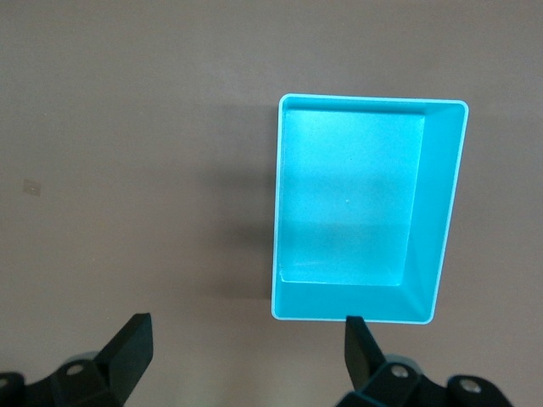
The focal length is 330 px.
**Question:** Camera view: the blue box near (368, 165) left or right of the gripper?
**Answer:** Right.

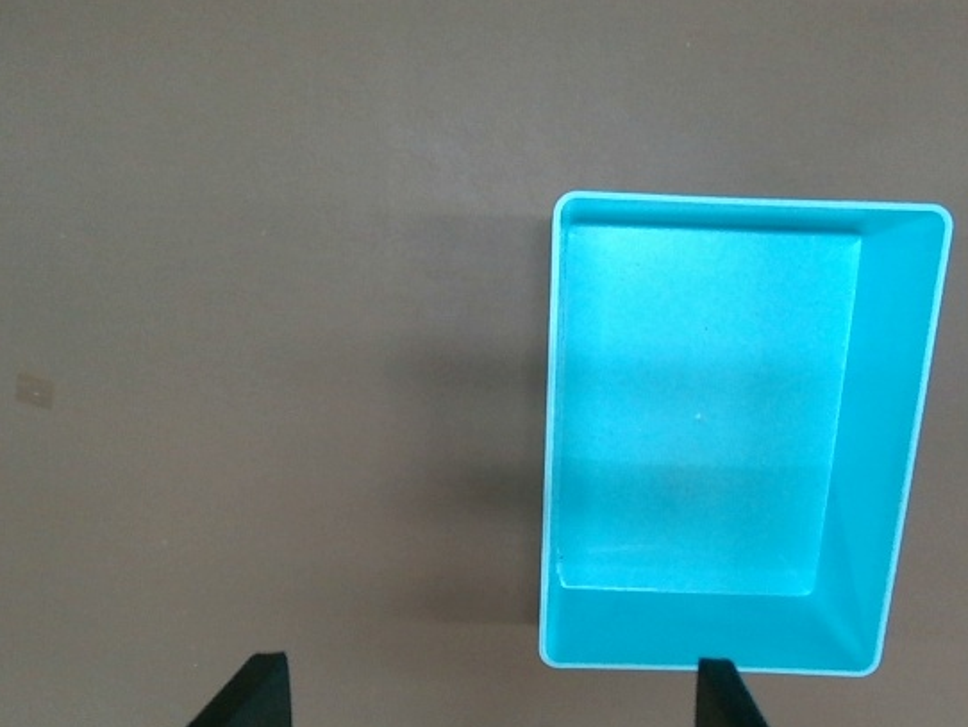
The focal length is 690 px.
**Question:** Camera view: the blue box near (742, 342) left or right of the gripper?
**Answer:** Right.

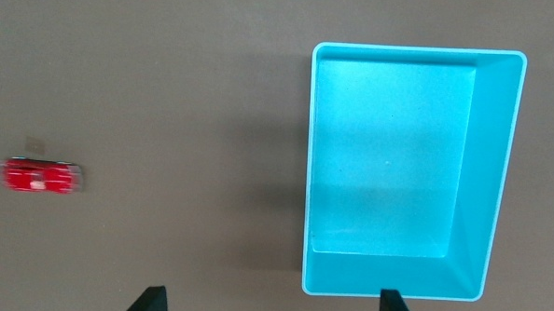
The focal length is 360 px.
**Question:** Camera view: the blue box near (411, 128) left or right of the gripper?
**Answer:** Right.

